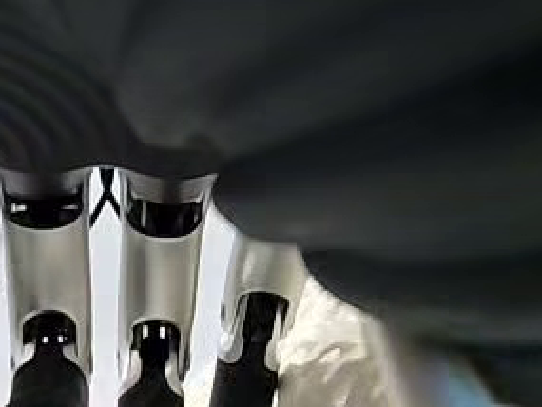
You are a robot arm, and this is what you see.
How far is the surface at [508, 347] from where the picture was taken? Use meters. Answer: 0.078
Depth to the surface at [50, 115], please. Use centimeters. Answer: 7.5
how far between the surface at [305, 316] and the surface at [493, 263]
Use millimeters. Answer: 77
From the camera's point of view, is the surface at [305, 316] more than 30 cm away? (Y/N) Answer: N
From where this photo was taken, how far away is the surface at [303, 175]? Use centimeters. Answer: 6.9
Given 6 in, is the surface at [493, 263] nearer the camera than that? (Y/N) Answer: Y
